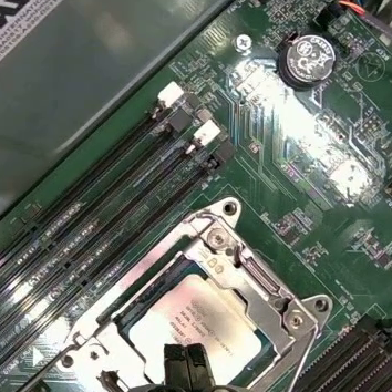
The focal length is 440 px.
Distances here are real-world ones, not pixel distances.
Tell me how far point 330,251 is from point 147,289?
7.8cm

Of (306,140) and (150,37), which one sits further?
(306,140)

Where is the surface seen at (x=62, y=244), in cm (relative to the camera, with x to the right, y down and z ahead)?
(-5.6, 2.0, 18.0)

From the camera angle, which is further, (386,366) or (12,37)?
(386,366)

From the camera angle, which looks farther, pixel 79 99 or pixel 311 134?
pixel 311 134

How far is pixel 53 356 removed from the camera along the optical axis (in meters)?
0.18

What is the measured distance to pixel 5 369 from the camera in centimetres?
18.0

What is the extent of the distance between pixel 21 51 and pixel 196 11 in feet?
0.32

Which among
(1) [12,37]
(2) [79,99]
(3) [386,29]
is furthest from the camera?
(3) [386,29]

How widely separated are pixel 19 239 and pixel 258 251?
100 mm

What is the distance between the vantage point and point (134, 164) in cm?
18.1

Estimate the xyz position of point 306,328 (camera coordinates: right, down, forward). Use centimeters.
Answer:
(4.5, 5.4, 18.5)

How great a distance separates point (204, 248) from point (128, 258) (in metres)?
0.03

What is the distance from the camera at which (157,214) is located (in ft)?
0.60

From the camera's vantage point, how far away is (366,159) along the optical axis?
191 millimetres

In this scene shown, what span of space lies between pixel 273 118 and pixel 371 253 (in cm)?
7.0

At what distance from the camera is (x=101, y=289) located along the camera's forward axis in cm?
18.2

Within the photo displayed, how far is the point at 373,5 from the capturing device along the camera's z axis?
0.663ft

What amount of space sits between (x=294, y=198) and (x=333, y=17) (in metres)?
0.08

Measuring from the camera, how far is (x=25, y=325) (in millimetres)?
180

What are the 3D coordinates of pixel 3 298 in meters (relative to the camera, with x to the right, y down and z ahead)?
(-0.081, 0.043, 0.178)

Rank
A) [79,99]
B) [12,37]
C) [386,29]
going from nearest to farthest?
[12,37], [79,99], [386,29]

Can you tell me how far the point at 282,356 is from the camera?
185 millimetres
